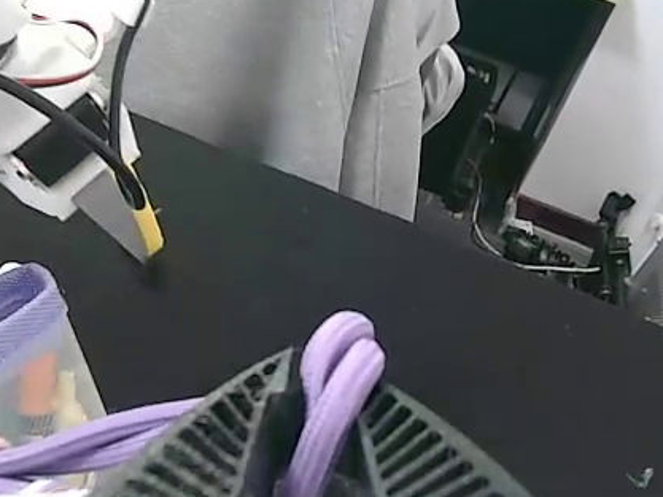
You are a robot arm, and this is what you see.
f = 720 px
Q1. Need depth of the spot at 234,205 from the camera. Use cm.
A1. 59.0 centimeters

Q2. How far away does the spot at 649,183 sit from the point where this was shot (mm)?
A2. 1944 millimeters

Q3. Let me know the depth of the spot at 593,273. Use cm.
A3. 185.6 centimeters

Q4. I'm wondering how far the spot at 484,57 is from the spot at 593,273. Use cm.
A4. 66.1 centimeters

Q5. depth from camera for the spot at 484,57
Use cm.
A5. 195.8 centimeters

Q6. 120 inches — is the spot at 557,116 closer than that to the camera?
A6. yes

